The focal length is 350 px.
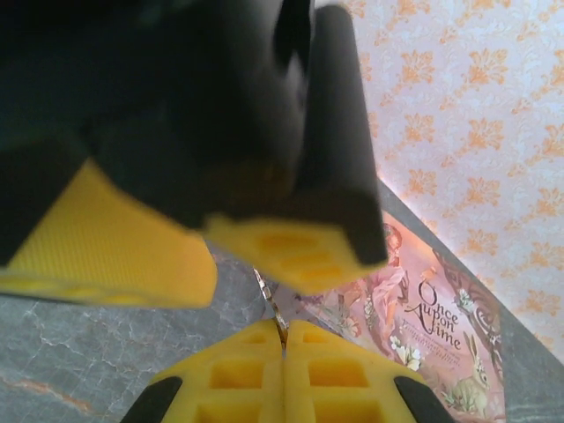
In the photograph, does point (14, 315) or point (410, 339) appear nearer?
point (14, 315)

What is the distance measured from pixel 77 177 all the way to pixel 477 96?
551 millimetres

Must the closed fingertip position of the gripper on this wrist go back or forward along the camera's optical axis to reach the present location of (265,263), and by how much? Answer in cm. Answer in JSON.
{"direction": "back", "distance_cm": 3.6}

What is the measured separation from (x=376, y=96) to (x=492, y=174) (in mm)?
219

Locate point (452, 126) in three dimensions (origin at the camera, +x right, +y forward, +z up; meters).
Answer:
(0.258, 0.529, 0.127)

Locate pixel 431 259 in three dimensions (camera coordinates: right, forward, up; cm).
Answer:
(17.4, 40.9, -6.1)

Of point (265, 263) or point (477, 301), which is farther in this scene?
point (477, 301)

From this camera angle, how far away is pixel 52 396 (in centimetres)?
24.8

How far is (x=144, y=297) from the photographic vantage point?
0.09 m

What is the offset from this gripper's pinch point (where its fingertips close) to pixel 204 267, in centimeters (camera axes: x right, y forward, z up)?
(-2.8, 2.3, 1.5)

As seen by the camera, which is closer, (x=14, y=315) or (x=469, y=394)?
(x=14, y=315)

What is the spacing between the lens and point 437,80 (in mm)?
511

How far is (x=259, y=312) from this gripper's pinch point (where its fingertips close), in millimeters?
279

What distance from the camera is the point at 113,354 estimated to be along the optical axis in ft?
0.91

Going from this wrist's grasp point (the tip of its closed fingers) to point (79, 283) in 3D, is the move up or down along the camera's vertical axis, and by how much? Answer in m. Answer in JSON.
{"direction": "up", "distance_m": 0.020}

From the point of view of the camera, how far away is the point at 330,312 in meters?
0.30

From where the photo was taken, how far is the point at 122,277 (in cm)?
8.0

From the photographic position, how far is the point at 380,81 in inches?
21.86

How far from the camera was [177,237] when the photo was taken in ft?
0.34

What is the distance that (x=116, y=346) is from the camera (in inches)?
11.12

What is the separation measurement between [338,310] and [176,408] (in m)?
0.26

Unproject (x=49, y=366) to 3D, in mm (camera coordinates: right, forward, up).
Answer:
(-177, 256, -118)

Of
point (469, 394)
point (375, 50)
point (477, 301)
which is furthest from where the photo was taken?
point (375, 50)

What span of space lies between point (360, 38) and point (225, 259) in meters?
0.41

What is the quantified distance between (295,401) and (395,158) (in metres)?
0.59

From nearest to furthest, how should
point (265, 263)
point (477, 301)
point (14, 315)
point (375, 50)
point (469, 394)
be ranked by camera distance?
point (265, 263), point (14, 315), point (469, 394), point (477, 301), point (375, 50)

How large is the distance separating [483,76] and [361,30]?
192 millimetres
